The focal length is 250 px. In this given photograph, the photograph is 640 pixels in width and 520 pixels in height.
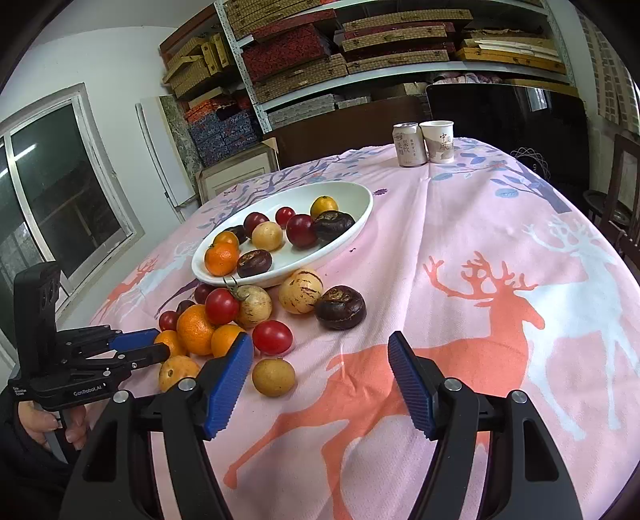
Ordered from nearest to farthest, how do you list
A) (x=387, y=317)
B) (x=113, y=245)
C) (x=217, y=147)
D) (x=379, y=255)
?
(x=387, y=317) → (x=379, y=255) → (x=113, y=245) → (x=217, y=147)

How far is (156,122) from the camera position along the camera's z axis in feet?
3.685

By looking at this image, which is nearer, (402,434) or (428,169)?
(402,434)

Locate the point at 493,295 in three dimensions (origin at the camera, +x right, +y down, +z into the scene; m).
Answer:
(0.135, 0.018, 0.159)

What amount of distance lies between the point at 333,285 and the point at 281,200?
0.792 feet

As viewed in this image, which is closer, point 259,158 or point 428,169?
point 428,169

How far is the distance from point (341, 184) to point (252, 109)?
4.317 feet

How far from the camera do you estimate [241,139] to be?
137.9cm

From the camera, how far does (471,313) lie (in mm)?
155

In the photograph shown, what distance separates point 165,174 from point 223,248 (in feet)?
4.885

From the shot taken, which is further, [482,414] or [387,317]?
[387,317]

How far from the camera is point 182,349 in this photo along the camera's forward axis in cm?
19.9

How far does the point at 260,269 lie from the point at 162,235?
1.436 meters

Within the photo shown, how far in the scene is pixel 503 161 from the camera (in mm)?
322

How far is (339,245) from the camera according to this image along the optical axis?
0.755 feet

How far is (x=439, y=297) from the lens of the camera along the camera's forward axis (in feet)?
0.594

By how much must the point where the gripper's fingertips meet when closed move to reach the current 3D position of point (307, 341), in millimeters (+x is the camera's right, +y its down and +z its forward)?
(-12, 17, 60)

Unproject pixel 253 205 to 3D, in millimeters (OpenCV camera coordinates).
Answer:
(-122, -119, 415)

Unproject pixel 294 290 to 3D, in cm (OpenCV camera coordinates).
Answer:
(-2.2, 1.5, 20.0)

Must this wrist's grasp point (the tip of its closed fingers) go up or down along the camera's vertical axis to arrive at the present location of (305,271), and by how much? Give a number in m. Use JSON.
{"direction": "up", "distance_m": 0.038}

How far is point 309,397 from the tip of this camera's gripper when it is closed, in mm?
50

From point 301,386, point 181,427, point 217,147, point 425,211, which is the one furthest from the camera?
point 217,147

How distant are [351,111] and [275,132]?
45.0cm

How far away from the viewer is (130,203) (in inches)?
43.02

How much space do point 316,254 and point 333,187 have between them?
201mm

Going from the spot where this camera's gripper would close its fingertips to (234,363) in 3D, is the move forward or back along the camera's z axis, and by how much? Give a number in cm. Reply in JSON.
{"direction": "back", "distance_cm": 3.6}

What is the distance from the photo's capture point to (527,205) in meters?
0.219
